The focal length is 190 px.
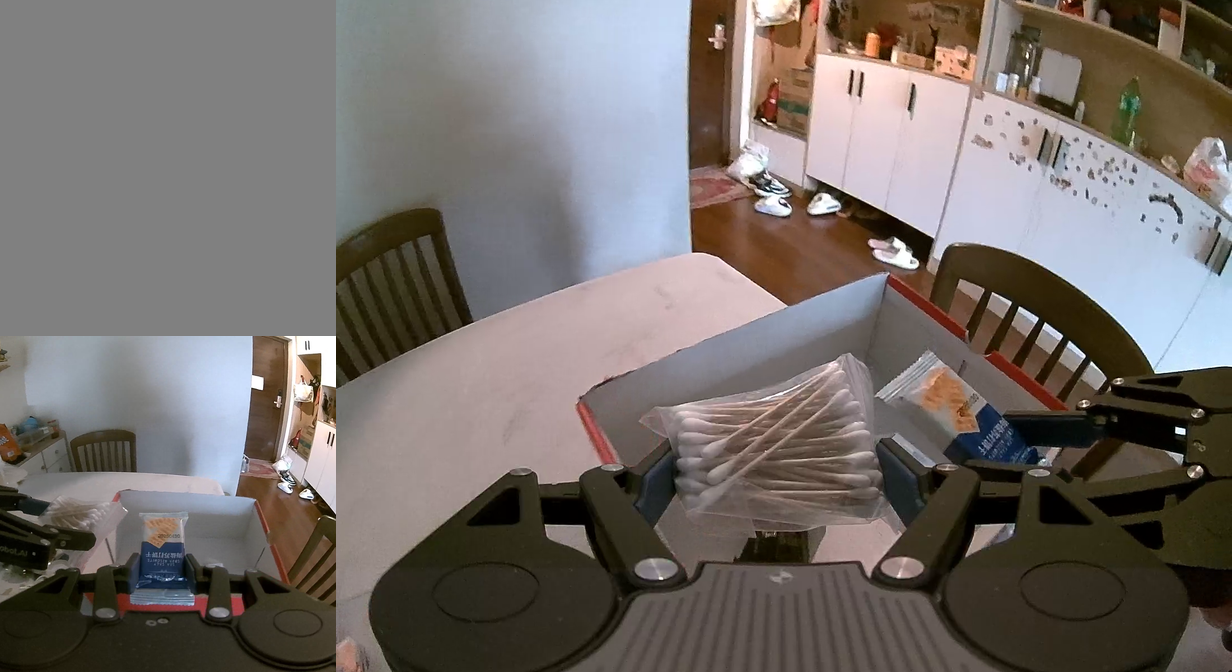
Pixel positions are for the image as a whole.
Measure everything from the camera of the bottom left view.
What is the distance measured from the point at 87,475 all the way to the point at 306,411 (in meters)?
2.692

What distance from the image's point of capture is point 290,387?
5.878 ft

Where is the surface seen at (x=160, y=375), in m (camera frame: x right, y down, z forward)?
(-0.043, -0.759, 0.946)

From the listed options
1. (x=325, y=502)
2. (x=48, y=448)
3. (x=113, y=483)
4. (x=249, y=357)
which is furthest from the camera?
(x=325, y=502)

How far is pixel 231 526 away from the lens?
378 mm

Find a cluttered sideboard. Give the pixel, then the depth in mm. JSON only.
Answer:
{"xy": [38, 449], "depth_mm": 939}

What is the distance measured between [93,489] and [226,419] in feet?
2.999

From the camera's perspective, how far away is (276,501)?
1.780 meters

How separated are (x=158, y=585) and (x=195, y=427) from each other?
3.779ft

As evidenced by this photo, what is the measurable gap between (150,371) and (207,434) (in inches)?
21.18

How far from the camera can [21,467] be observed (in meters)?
0.792

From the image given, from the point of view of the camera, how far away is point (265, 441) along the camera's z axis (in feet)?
8.080

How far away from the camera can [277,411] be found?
2162 mm

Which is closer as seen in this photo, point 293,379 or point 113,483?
point 113,483

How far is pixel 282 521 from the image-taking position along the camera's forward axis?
1.514 m

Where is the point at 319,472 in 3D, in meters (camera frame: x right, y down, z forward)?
(1.617, -0.351, 1.569)

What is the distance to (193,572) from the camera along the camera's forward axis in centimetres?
9.7

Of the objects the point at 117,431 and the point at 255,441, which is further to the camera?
the point at 255,441
